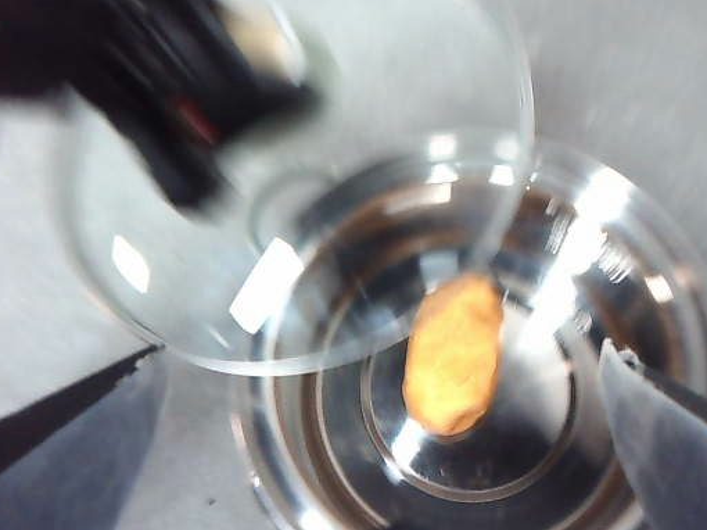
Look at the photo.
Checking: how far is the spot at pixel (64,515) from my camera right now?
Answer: Approx. 0.085 m
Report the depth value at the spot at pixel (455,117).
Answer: Approx. 0.509 m
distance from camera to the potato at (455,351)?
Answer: Approx. 0.329 m
